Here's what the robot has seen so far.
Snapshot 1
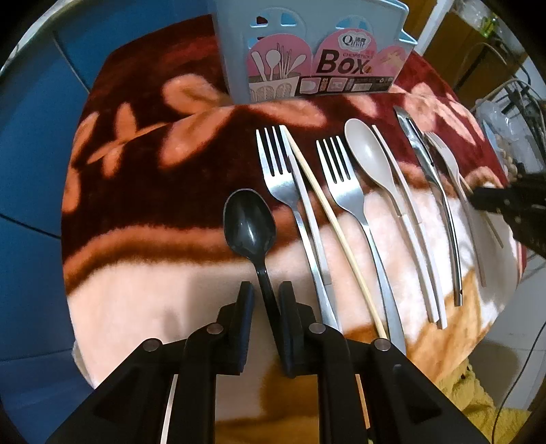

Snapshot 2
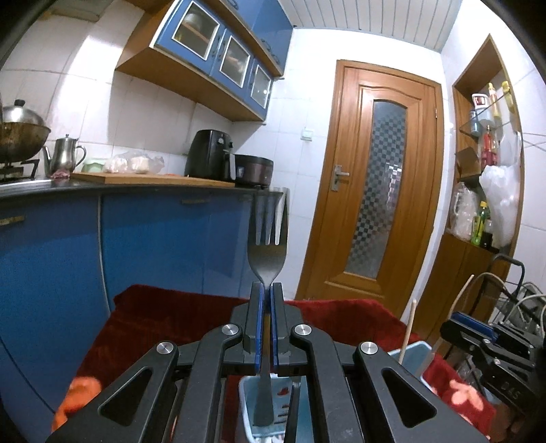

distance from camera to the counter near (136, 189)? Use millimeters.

about 471 mm

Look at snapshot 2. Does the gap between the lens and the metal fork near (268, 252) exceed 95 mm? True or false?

true

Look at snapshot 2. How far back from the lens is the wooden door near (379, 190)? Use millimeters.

about 1264 mm

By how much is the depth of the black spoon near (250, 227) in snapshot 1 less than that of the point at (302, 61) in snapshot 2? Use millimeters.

1140 mm

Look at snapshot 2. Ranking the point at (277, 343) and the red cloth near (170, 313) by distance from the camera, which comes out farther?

the red cloth near (170, 313)

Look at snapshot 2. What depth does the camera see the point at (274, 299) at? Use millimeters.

about 103 mm

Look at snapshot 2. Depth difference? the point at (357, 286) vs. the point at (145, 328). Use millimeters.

about 1145 mm

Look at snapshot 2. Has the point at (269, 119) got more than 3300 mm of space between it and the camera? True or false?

false

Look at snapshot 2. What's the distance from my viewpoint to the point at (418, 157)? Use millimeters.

about 1108 mm

